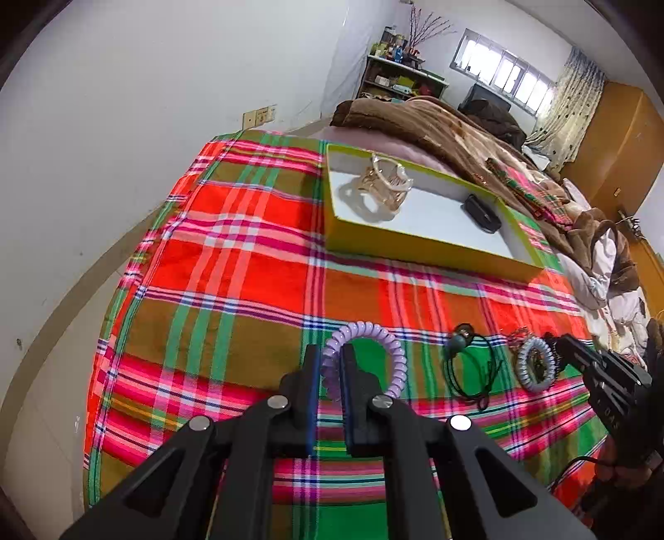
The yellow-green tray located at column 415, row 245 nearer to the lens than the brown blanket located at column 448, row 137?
yes
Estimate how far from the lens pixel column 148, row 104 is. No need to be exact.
about 46 cm
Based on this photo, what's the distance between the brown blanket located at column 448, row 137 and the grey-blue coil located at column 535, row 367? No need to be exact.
about 63 cm
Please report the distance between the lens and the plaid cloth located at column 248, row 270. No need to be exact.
about 17 cm
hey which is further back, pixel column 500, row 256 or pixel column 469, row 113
pixel column 469, row 113
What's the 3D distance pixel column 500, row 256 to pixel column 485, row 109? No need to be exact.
about 227 cm
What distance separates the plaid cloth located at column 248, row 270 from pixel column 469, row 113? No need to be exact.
about 248 cm
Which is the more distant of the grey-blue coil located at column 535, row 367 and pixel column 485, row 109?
pixel column 485, row 109
